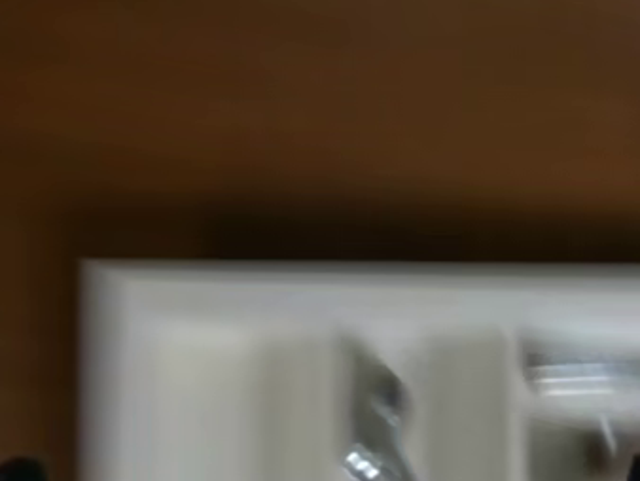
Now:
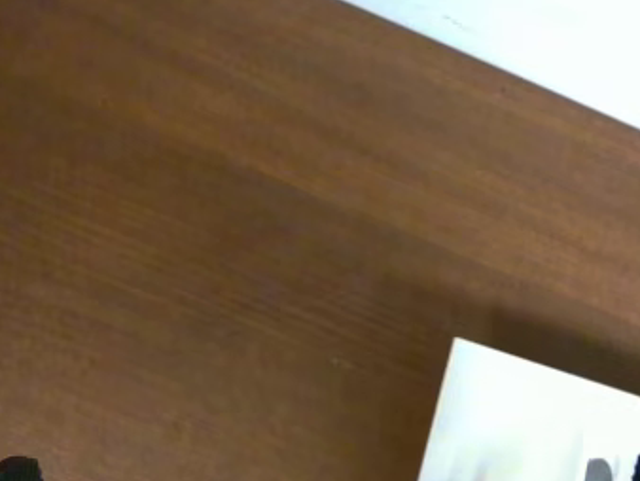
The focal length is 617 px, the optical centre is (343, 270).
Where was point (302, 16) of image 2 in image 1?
out of view
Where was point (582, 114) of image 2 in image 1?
out of view
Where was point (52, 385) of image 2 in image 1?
out of view
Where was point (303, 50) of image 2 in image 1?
out of view
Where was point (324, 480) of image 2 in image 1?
out of view
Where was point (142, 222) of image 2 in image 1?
out of view
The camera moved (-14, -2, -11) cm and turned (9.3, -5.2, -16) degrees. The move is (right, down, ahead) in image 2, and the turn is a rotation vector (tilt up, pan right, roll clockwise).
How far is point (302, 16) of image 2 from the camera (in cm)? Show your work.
Same point in image 1: out of view, so can't triangulate
Depth ≈ 45.0 cm
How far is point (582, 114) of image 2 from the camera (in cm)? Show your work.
Same point in image 1: out of view, so can't triangulate
Depth ≈ 47.1 cm
